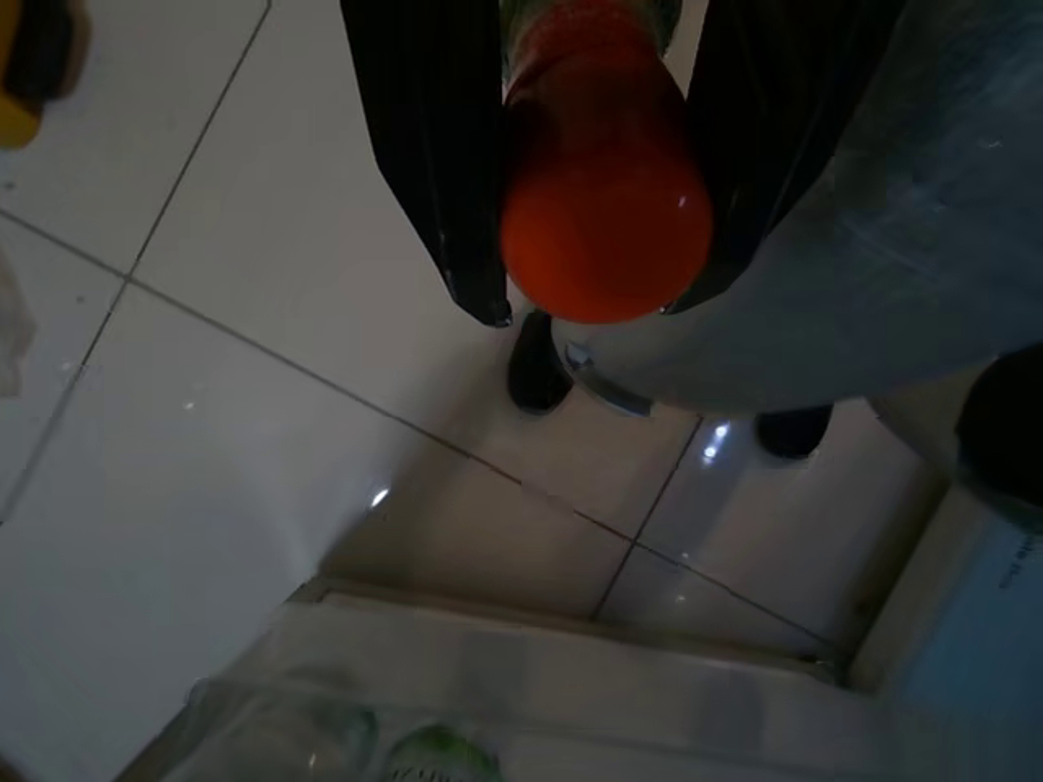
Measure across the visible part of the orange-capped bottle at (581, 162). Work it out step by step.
Real size: about 2.1 cm
Endpoints: (506, 162), (693, 162)
Apparent size = 693 - 506 = 187 px
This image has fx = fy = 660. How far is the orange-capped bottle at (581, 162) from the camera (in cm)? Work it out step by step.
Distance = focal length * real size / apparent size = 660 * 2.1 / 187 = 7.4 cm
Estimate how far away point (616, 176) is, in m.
0.072
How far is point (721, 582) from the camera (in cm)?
59.9
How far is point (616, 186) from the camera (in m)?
0.072
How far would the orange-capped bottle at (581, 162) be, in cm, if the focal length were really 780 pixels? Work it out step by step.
Distance = focal length * real size / apparent size = 780 * 2.1 / 187 = 8.8 cm
